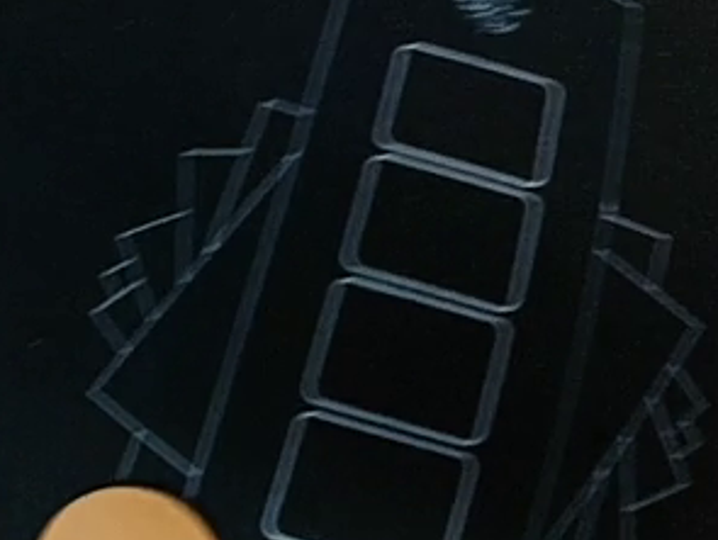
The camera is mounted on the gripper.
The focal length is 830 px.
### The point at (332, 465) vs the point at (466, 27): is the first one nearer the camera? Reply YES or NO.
YES.

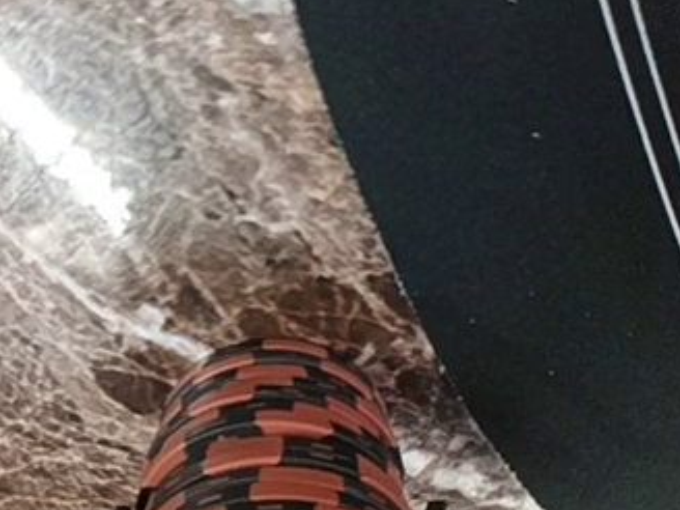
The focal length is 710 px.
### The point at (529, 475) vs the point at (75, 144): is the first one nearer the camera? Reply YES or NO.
NO.

